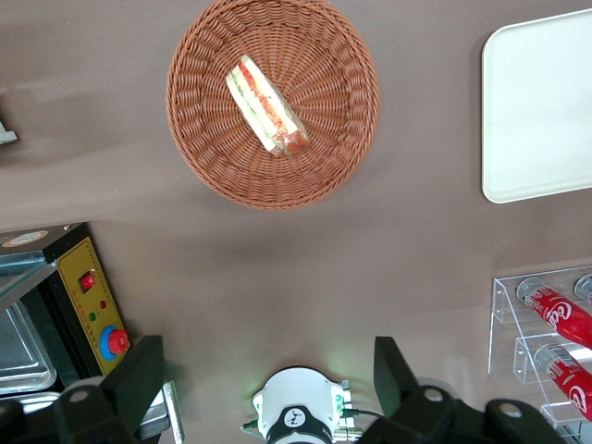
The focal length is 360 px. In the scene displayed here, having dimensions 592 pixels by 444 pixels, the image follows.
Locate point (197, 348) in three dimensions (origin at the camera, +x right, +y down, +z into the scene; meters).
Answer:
(-0.201, 0.241, 0.710)

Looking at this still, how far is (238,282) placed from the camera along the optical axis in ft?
2.155

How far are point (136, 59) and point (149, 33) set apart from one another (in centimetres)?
4.1

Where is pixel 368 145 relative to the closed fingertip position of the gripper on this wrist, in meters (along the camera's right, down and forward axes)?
(0.112, -0.168, 0.347)

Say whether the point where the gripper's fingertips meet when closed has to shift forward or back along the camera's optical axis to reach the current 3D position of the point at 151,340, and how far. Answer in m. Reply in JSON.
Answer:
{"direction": "back", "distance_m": 0.025}

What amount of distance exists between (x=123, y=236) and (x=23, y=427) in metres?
0.571

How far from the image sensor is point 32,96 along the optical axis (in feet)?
1.756

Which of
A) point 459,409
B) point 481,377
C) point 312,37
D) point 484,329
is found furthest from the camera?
point 481,377

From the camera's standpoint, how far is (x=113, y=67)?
20.56 inches

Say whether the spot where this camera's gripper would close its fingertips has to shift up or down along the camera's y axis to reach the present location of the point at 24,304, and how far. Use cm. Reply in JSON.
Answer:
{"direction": "down", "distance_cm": 5.9}

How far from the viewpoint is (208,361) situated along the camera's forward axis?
722mm

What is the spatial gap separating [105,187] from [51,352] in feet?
0.874

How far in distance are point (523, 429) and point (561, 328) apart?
1.948 ft

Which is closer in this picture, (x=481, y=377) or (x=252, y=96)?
(x=252, y=96)

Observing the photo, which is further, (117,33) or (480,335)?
(480,335)

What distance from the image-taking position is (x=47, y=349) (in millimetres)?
536

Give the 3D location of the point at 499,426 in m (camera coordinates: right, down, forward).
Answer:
(0.051, 0.050, 0.090)

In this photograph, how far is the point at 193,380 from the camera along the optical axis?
74.0cm

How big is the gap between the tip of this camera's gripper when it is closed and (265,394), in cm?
60.7

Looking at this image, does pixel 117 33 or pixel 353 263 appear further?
pixel 353 263

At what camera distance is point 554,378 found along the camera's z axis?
0.574 metres

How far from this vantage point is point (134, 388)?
121 millimetres

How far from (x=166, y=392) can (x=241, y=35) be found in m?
0.644

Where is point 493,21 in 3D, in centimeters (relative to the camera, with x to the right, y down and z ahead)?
(27.7, -29.2, 50.7)

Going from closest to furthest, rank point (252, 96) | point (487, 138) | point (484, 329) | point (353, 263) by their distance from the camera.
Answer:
point (252, 96) → point (487, 138) → point (353, 263) → point (484, 329)

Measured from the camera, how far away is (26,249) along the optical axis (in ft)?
1.654

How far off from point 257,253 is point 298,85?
0.288m
